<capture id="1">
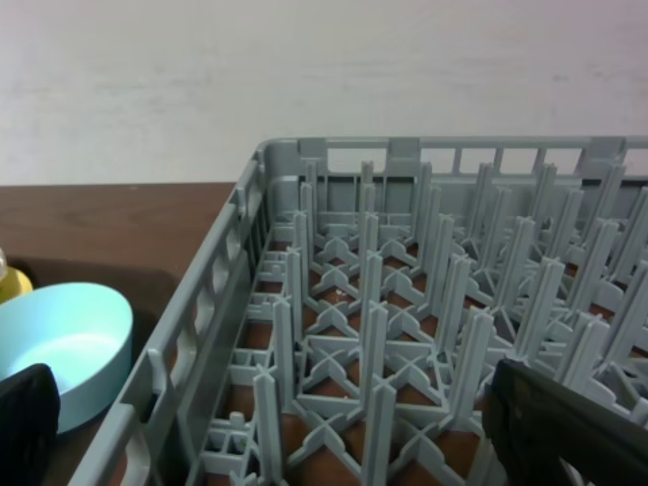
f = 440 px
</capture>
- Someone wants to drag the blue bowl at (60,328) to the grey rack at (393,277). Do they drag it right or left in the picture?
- Right
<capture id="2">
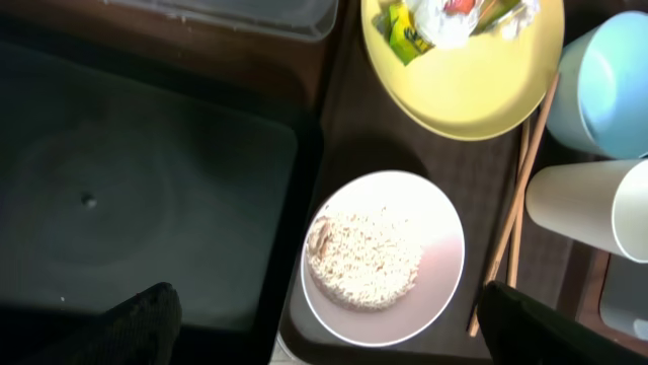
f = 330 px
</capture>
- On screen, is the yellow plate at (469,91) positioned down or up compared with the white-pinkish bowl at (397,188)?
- Up
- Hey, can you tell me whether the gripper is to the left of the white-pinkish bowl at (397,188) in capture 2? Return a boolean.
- True
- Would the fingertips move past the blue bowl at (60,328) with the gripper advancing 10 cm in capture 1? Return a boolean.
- False
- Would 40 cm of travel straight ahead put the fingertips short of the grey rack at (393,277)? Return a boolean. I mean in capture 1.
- False
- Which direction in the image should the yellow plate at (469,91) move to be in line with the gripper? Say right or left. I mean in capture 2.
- Left
